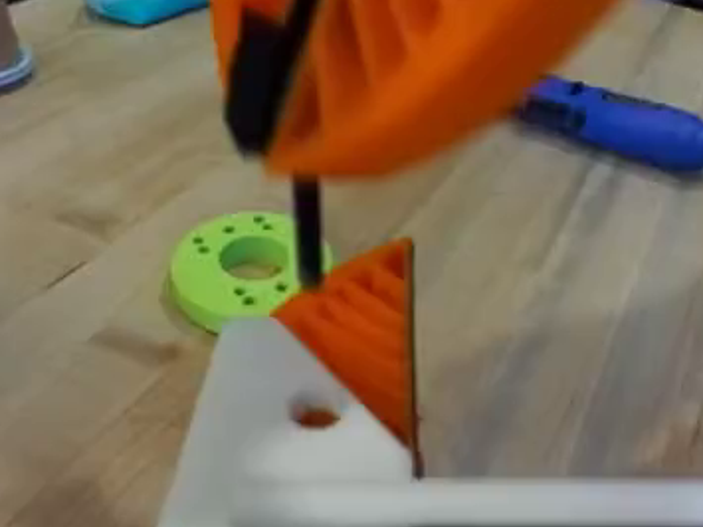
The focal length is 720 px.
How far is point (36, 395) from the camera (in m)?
0.334
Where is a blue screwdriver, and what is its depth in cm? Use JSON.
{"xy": [656, 133], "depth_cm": 53.4}
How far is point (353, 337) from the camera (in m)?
0.147
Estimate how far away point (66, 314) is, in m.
0.375
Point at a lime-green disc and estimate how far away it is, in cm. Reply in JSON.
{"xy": [242, 240], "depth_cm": 41.0}
